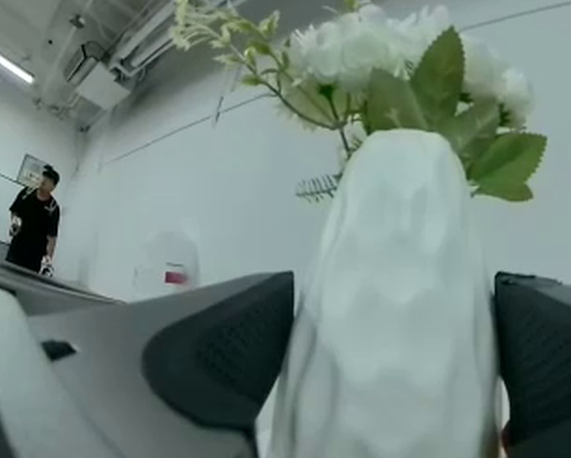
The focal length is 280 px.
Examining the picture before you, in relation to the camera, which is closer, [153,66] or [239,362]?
[239,362]

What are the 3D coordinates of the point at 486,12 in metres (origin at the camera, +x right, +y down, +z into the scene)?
(0.917, -1.021, 0.834)

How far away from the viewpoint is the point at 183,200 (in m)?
2.162

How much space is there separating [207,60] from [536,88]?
2.913 meters

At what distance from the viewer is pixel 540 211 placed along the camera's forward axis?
681mm

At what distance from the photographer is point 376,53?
0.297ft

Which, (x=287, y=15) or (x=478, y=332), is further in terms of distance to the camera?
(x=287, y=15)

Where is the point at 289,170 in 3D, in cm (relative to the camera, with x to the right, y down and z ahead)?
(1.2, -29.8, 148.2)

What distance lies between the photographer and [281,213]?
1458 millimetres

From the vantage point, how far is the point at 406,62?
0.088m

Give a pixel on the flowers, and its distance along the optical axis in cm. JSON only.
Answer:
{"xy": [380, 69], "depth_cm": 9.1}

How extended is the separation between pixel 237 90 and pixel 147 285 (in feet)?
4.751

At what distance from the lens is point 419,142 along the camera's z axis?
0.084m

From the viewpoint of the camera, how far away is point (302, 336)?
0.086m

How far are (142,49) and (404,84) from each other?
134.16 inches

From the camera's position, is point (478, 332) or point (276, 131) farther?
point (276, 131)

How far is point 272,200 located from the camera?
1.522m

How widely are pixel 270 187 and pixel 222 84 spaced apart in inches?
49.48

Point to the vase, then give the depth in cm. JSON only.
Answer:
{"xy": [384, 373], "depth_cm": 6.9}
